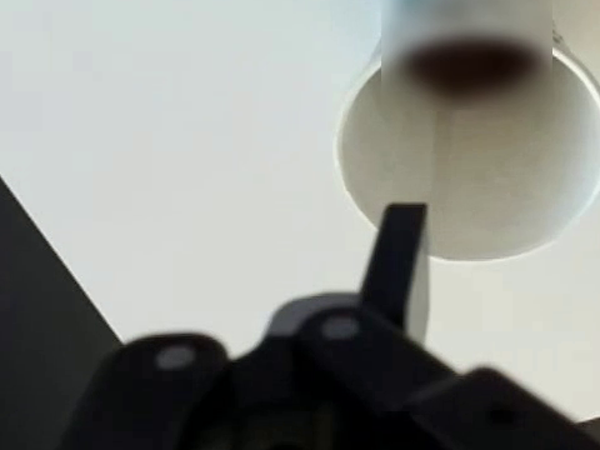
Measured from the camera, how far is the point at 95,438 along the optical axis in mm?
103

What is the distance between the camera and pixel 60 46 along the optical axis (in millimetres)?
406

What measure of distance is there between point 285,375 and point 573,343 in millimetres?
386

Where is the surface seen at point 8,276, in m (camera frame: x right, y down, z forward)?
(-0.244, 0.042, 0.872)

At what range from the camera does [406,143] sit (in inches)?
13.65

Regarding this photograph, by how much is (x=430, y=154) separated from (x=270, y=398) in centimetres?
24.8

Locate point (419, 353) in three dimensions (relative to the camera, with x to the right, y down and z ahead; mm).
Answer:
(14, 15, 112)

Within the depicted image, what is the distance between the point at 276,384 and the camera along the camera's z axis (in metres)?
0.118

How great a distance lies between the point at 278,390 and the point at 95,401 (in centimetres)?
2.1

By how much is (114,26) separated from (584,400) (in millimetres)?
309

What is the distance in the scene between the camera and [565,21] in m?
0.370

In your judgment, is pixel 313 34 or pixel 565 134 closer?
pixel 565 134

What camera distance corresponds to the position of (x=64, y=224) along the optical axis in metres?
0.461

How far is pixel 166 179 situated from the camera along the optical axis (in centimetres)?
44.0

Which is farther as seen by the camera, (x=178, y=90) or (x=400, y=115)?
(x=178, y=90)

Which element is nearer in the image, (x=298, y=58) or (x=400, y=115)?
(x=400, y=115)

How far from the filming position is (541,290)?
45.4 cm

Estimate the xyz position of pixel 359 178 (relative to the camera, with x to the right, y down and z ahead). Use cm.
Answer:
(1.9, -1.5, 30.1)

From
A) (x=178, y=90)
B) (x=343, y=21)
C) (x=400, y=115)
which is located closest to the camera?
(x=400, y=115)

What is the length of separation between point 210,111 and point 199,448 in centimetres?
32.0

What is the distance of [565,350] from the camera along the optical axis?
47.7 cm

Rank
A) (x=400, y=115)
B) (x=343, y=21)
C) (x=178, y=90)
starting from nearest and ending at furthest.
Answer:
(x=400, y=115)
(x=343, y=21)
(x=178, y=90)

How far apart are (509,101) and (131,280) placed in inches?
8.31
